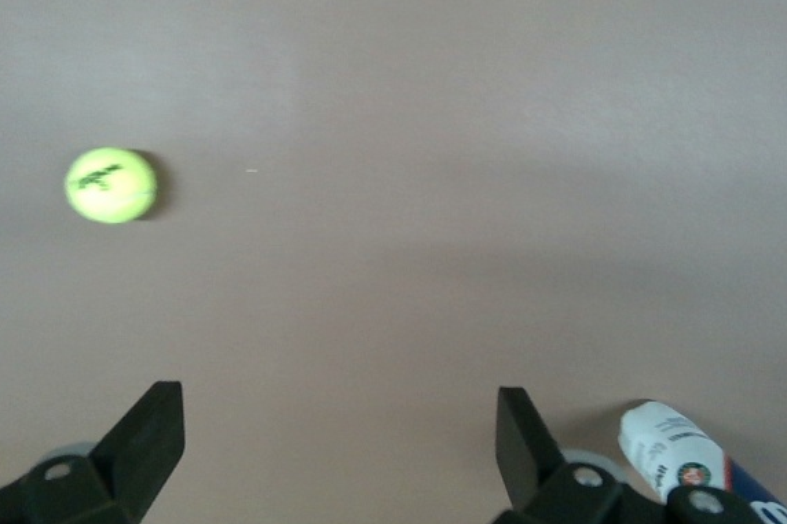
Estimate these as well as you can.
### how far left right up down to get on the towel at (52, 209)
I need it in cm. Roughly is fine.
Not in the image.

